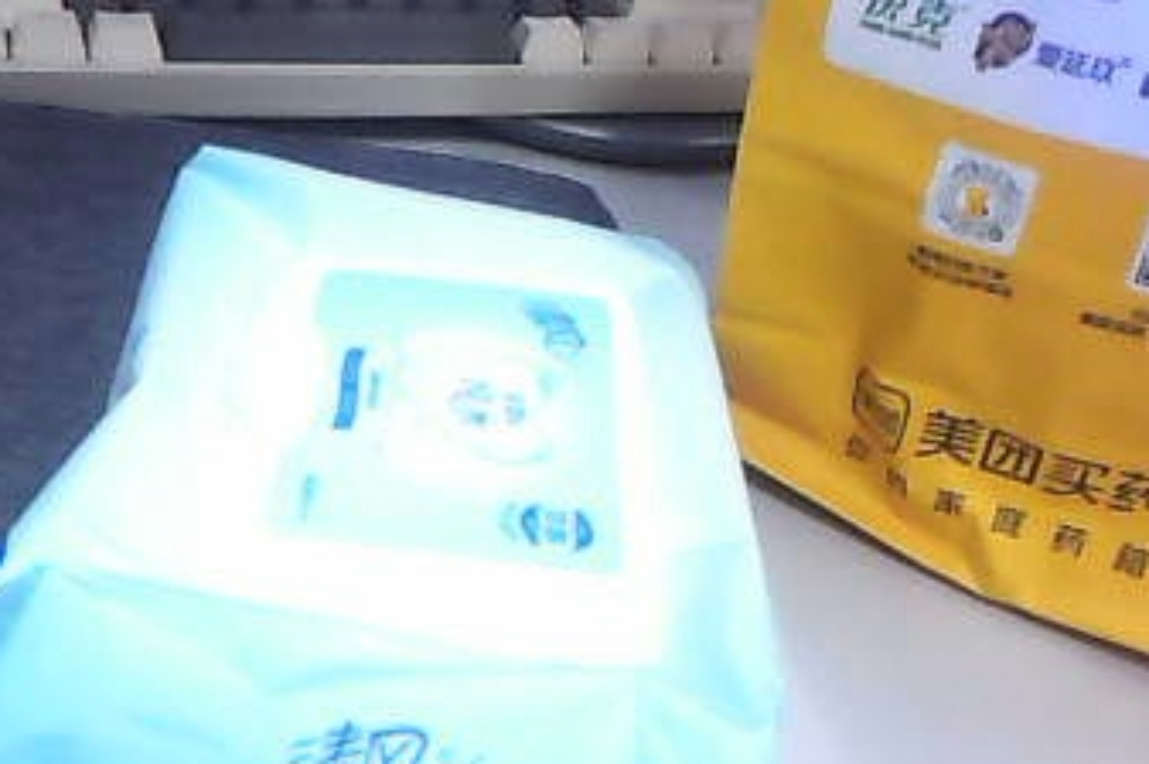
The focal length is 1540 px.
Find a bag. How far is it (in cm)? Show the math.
Position in the image: (366, 656)
Endpoints: (53, 481), (775, 695)
Size in the image = sqrt((775 - 53)**2 + (695 - 481)**2) = 753 px
Real size ~ 11.8 cm
Depth = focal length * real size / size in the image = 1540 * 11.8 / 753 = 24.1 cm
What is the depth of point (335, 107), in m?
0.513
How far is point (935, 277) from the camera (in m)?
0.323
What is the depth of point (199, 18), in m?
0.507
